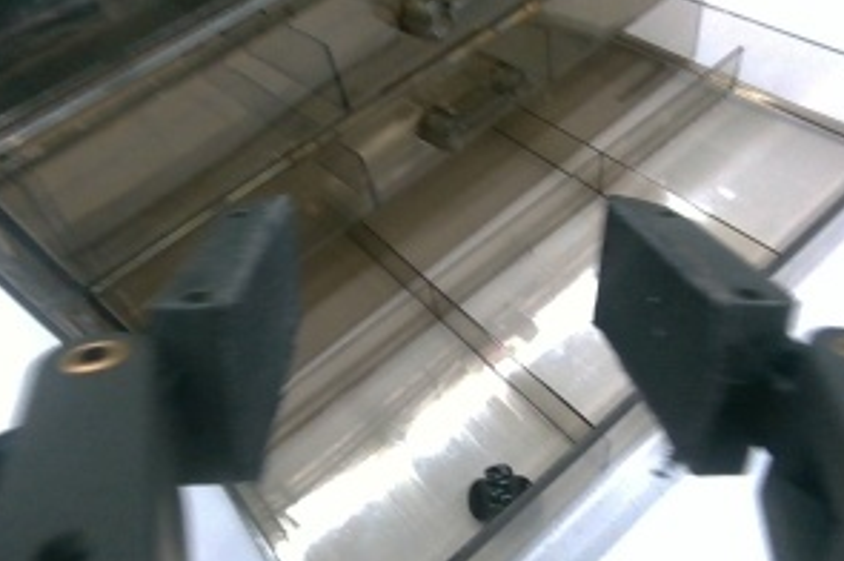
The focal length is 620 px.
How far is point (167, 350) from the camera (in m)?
0.076
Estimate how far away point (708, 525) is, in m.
0.144
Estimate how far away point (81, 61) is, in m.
0.202
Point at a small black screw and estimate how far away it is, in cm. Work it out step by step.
Position in the image: (496, 490)
Opposite edges: (473, 512), (511, 474)
Size in pixels = √((511 - 473)² + (512 - 474)²) = 54 px
True size ≈ 1.4 cm
Depth = focal length · true size / size in pixels = 620 · 1.4 / 54 = 16.1 cm
